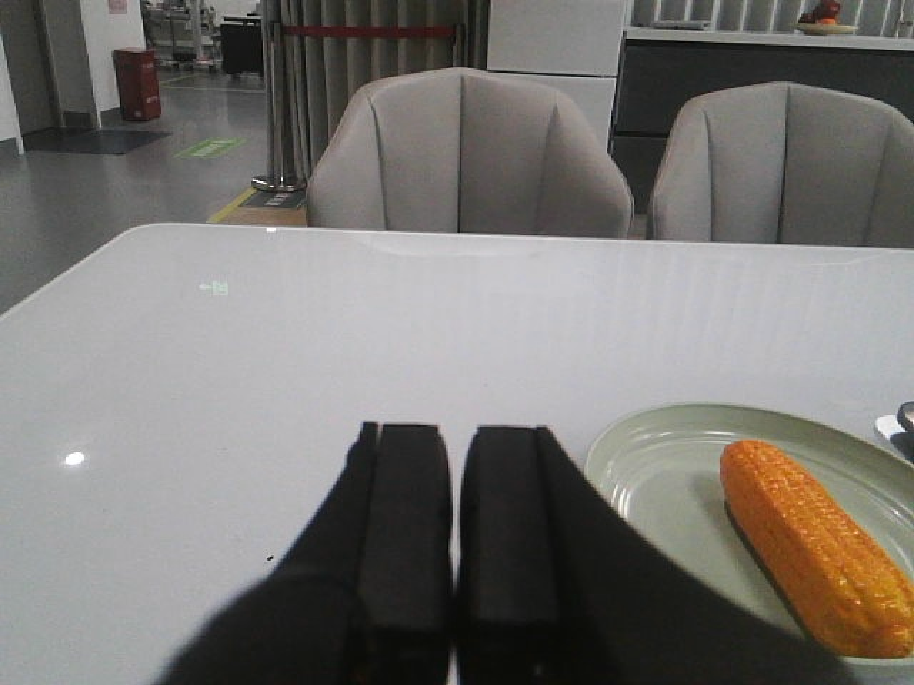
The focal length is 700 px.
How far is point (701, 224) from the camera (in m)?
1.13
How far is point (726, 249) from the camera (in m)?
0.85
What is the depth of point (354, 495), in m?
0.09
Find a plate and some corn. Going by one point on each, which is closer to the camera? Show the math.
Plate: pixel (651, 463), depth ≈ 42.1 cm
Corn: pixel (849, 592), depth ≈ 28.8 cm
Depths: 28.8 < 42.1
Closer: corn
